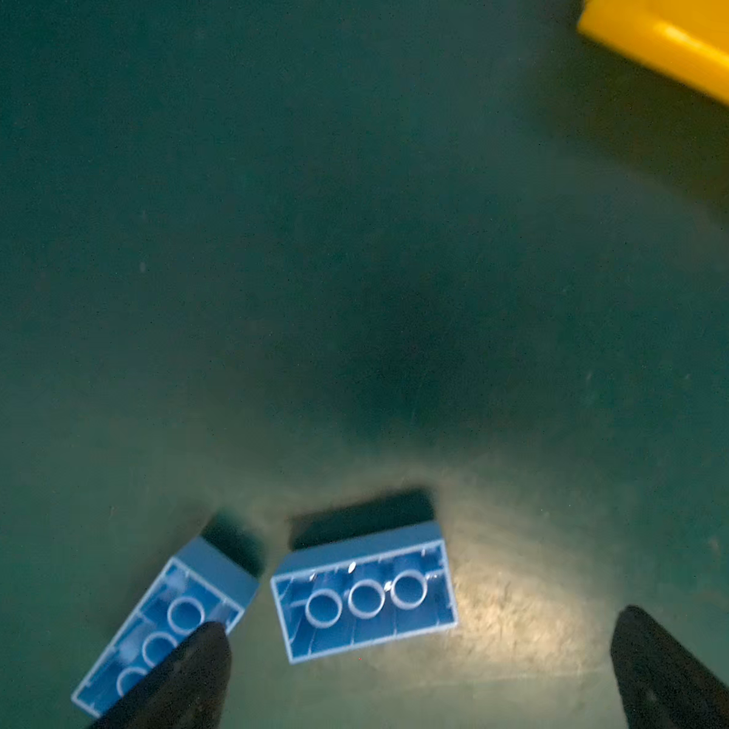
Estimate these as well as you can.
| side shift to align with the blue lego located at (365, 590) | left 0.016 m |
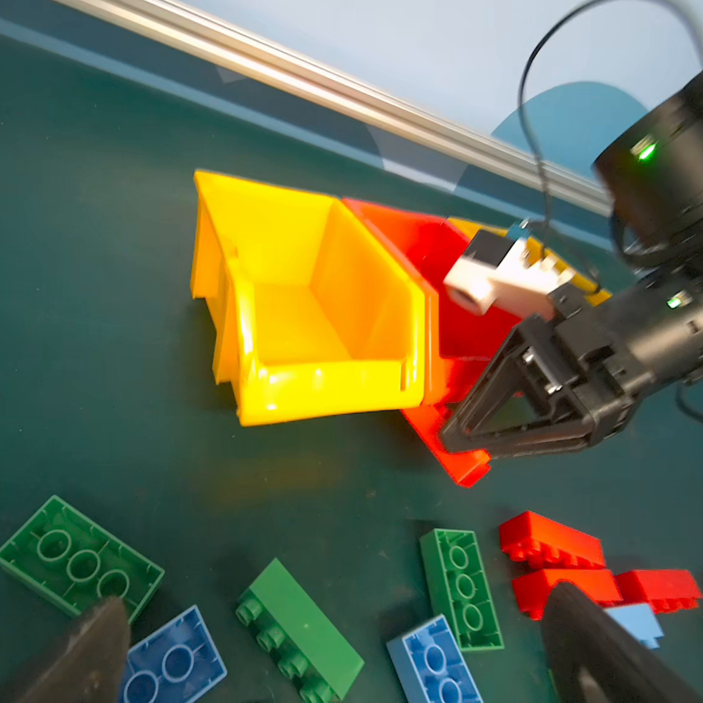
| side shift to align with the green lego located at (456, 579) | right 0.081 m |
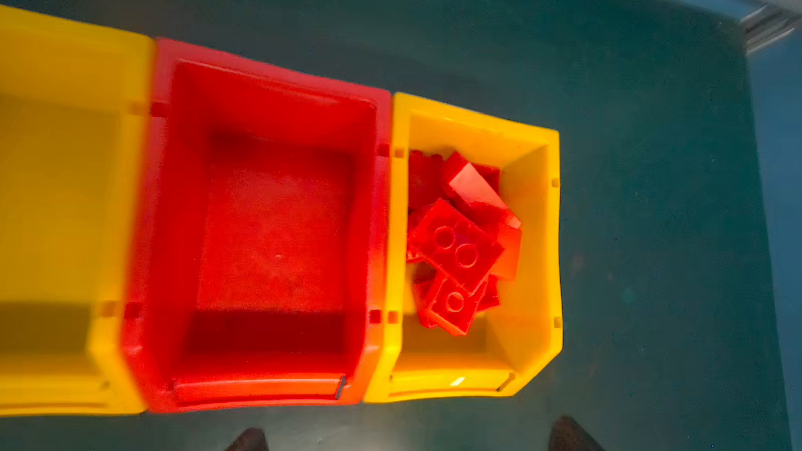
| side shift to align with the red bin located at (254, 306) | left 0.099 m |
